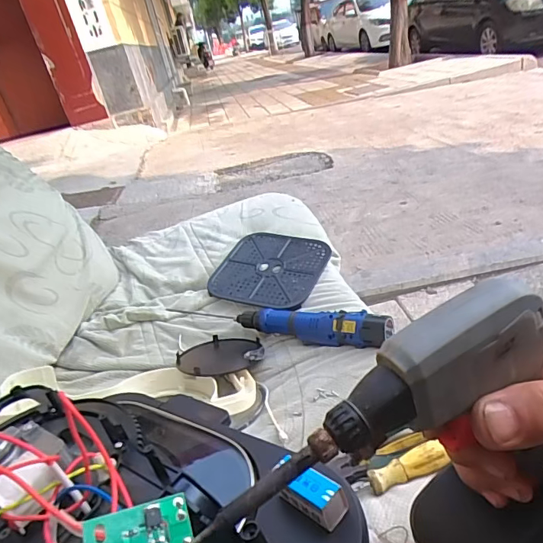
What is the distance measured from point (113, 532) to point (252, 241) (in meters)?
0.835

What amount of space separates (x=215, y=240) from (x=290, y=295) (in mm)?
264

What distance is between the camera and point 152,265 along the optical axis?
1005mm

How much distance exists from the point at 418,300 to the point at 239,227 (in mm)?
649

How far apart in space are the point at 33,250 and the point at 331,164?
6.994ft

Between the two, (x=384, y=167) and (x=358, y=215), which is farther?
(x=384, y=167)

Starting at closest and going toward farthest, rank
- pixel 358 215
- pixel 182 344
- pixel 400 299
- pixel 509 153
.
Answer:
pixel 182 344, pixel 400 299, pixel 358 215, pixel 509 153

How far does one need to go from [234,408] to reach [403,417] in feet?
1.452

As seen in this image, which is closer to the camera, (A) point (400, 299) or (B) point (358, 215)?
(A) point (400, 299)

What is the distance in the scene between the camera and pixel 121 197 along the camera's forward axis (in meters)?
2.518

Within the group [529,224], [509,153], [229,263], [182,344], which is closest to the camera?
[182,344]

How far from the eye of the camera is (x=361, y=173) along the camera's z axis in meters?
2.488

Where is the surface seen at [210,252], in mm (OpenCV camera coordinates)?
(-134, -43, 995)

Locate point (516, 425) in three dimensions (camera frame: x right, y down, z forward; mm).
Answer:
(109, 69, 201)

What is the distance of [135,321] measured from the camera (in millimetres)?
856

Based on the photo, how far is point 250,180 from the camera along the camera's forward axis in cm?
262.3

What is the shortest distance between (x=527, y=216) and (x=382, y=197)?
63.5 cm

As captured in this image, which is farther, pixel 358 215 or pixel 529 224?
pixel 358 215

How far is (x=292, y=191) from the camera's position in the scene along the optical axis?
7.824 ft

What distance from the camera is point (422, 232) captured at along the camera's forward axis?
1762 mm

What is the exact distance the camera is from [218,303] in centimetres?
86.5

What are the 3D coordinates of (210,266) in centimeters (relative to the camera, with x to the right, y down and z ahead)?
(-13.0, -1.1, 96.6)

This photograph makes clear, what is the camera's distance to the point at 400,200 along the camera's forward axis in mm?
2080
